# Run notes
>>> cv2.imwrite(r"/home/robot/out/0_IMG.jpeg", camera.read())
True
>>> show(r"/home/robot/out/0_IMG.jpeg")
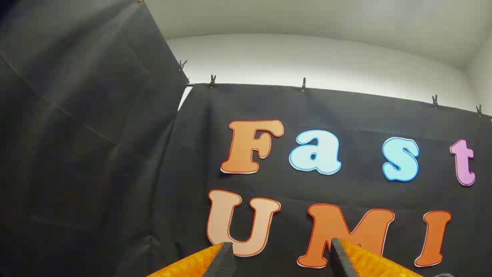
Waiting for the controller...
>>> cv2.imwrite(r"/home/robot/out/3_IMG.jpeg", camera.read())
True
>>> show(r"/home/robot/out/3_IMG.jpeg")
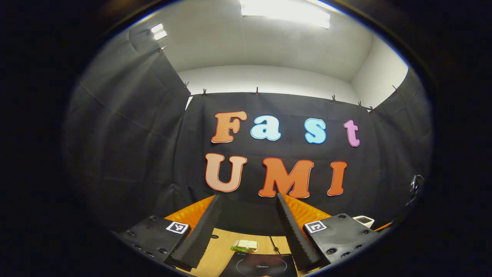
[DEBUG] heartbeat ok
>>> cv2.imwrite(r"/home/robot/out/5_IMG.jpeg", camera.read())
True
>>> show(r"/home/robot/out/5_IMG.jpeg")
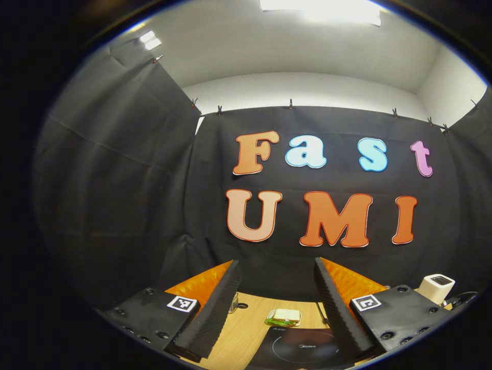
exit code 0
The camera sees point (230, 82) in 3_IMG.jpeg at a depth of 2010mm.
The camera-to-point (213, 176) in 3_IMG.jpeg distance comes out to 798mm.
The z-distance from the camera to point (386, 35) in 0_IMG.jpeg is 1843mm.
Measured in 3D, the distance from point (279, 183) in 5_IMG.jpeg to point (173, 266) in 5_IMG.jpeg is 761mm.
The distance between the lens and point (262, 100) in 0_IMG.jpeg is 1067mm.
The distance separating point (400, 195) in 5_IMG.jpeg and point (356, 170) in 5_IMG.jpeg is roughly 294mm.
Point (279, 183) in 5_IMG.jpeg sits 810mm from the camera.
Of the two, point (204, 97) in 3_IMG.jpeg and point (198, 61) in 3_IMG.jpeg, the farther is point (198, 61) in 3_IMG.jpeg.
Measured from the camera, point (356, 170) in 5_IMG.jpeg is 682mm away.
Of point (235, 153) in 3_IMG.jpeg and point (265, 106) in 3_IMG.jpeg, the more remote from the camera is point (265, 106) in 3_IMG.jpeg.
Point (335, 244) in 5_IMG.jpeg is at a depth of 629mm.
